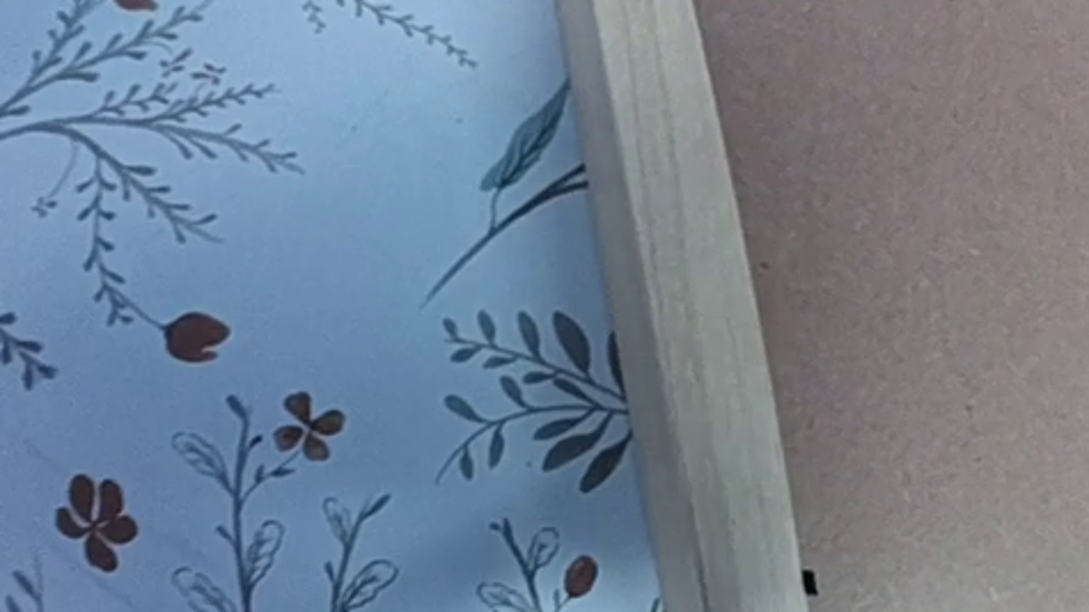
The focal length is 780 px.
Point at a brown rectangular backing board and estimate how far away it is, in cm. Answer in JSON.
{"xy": [1044, 92], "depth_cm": 16.6}
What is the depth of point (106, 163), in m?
0.121
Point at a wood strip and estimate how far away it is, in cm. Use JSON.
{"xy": [677, 271], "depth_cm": 12.8}
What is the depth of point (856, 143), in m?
0.153
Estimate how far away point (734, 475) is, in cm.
12.7
